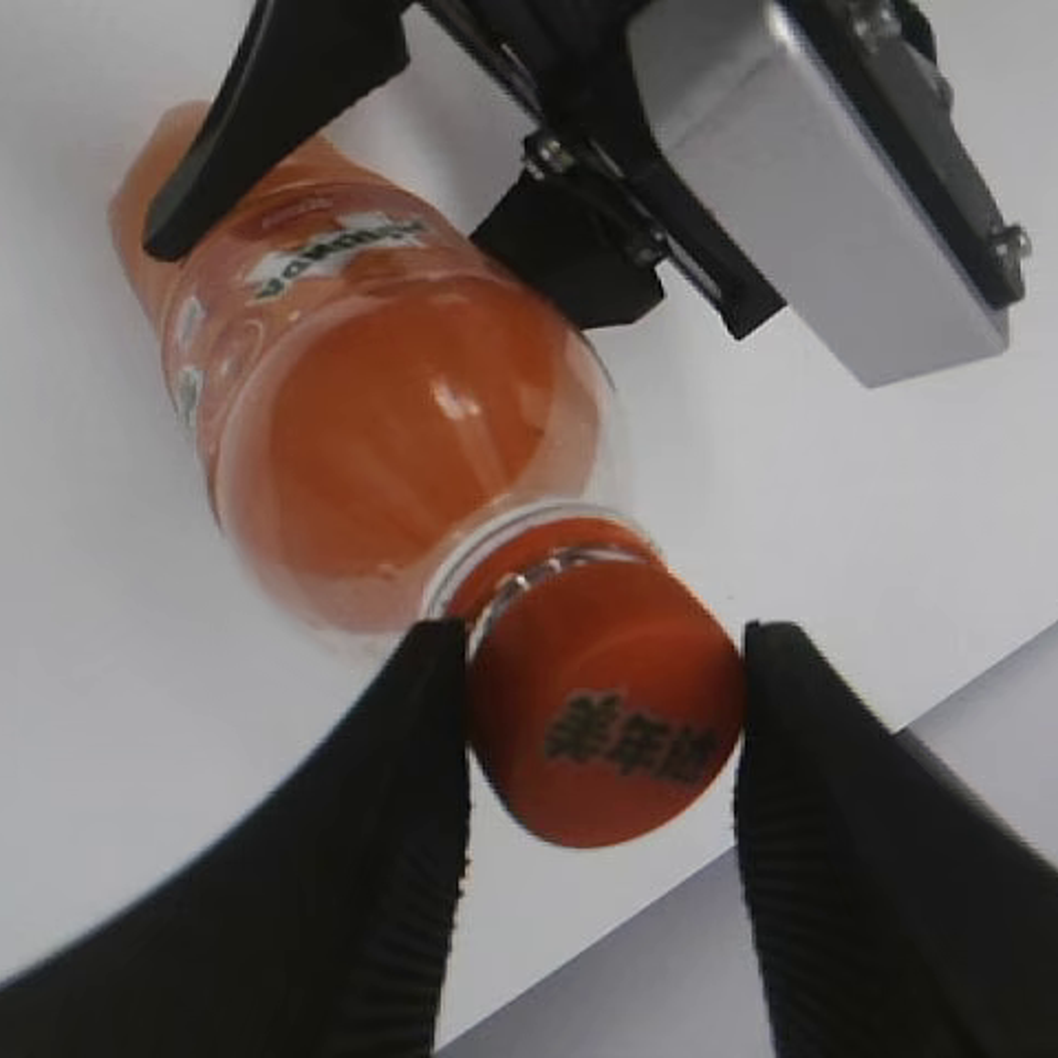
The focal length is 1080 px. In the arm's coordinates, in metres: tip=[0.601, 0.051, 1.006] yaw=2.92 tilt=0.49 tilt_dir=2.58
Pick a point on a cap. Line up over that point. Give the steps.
Cap: pixel (605, 710)
Going straight down, the gripper lands at: (609, 715)
Gap right in the image ≈ -0.006 m
Gap up in the image ≈ 0.012 m
Image right, in the arm's axes = (cos(yaw), sin(yaw)) = (cos(2.92), sin(2.92)) = (-0.976, 0.220)
Image up, in the arm's axes = (-sin(yaw), cos(yaw)) = (-0.220, -0.976)
Move = gap right · image right + gap up · image up = -0.006 · (-0.976, 0.220) + 0.012 · (-0.220, -0.976) = (0.003, -0.013) m
Goal = tip + move = (0.601, 0.051) + (0.003, -0.013) = (0.604, 0.038) m
Length of the move = √(0.003² + (-0.013)²) = 0.013 m
Lined up before the move (within 0.02 m)? 0.013 < 0.02, so yes
